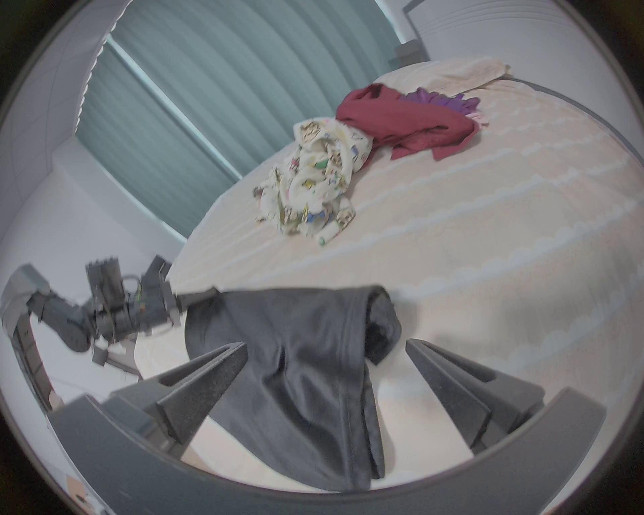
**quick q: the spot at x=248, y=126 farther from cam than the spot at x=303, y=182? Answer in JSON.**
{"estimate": true}

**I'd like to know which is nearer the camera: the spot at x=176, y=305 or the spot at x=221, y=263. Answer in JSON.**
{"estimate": "spot at x=176, y=305"}

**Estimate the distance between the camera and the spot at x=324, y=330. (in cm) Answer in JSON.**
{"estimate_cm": 14.0}

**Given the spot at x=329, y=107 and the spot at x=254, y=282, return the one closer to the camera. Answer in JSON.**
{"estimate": "spot at x=254, y=282"}

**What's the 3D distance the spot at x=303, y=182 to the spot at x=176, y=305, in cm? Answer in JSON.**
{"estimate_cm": 26.2}

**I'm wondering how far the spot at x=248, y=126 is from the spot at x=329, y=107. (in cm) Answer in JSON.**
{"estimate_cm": 68.0}

